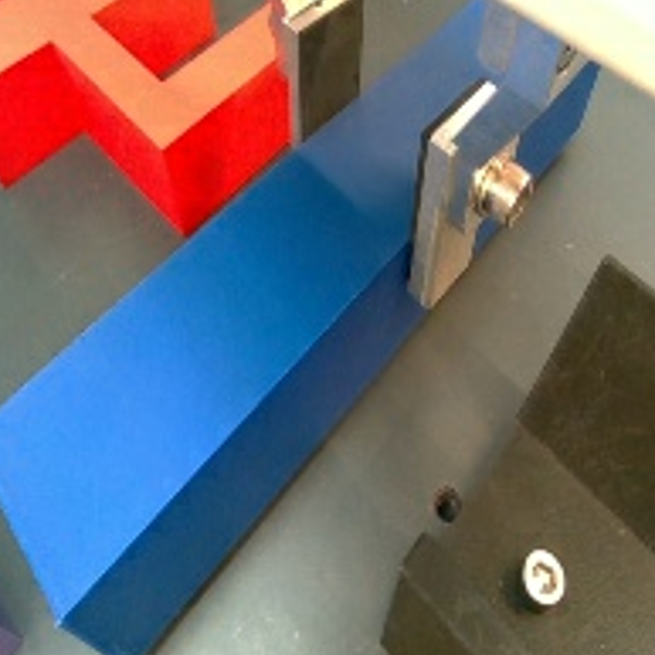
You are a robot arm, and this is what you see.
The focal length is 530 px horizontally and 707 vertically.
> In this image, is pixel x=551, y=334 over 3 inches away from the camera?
yep
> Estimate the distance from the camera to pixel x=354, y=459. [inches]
5.8
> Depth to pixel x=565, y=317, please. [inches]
6.6
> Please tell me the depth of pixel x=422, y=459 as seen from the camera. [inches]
5.8
